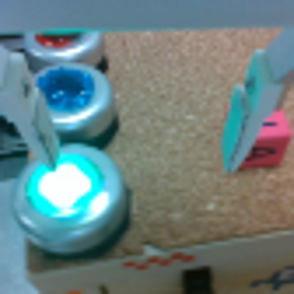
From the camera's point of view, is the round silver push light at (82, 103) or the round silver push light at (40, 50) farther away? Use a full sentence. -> Checking the round silver push light at (40, 50) against the round silver push light at (82, 103), the farther from the camera turns out to be the round silver push light at (40, 50).
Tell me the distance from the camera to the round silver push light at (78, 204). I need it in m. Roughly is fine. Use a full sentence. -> The distance from the camera to the round silver push light at (78, 204) is 0.21 m.
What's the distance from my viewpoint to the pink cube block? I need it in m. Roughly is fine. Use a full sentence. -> From the viewpoint of this photo, the pink cube block is 0.24 m away.
